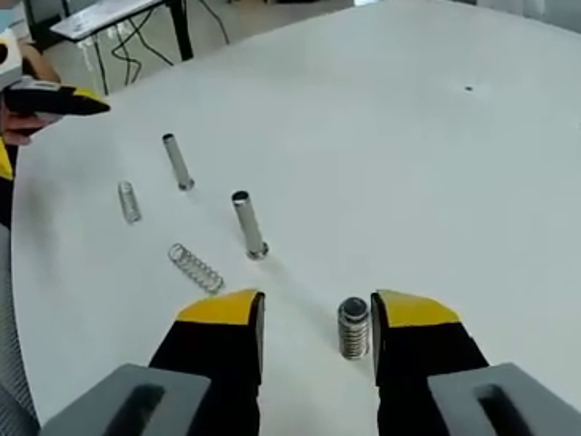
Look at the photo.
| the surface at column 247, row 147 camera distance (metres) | 0.387 |
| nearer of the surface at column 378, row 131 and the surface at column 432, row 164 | surface at column 432, row 164 |
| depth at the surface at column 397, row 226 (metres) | 0.269 |
